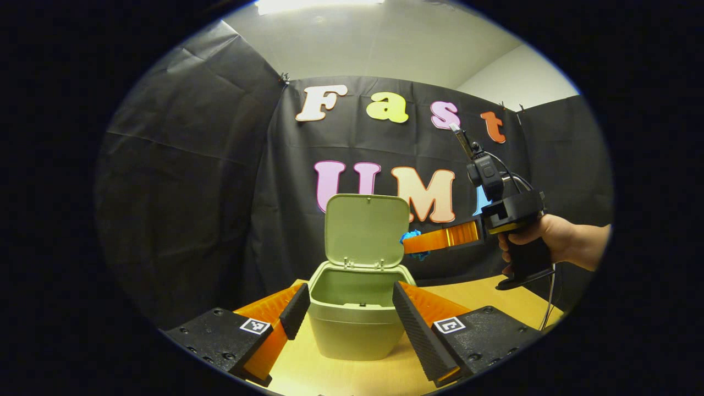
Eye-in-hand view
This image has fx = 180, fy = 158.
A straight line from the surface at <340, 260> to the surface at <280, 136> would be 773 millimetres long.
Of the surface at <340, 260> and the surface at <474, 254>, the more distant from the viewpoint is the surface at <474, 254>.
The surface at <234, 119> lies at roughly 527 millimetres from the camera.
